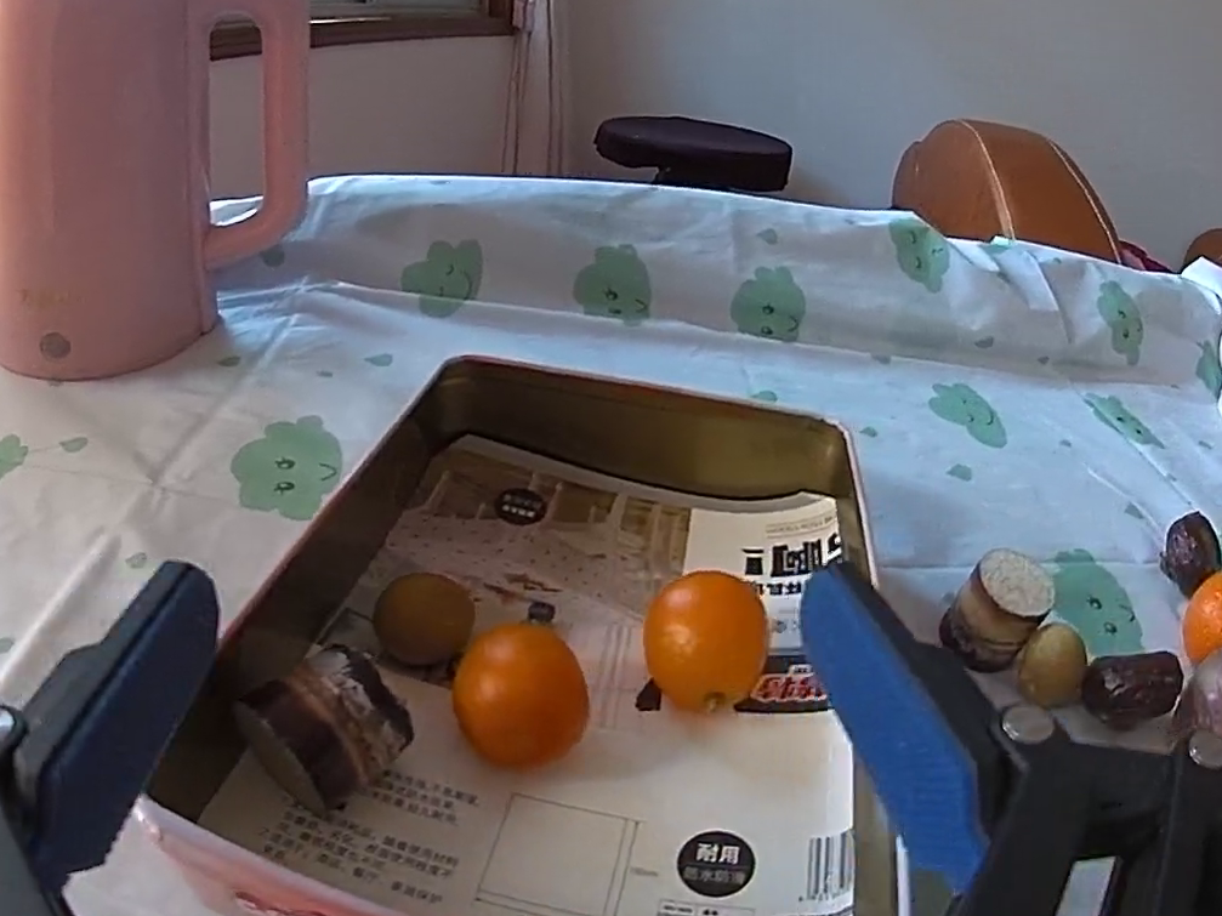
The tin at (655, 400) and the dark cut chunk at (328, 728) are 164 mm apart.
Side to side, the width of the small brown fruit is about 28 mm.
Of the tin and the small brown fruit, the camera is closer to the small brown fruit.
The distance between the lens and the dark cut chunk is 145 mm.
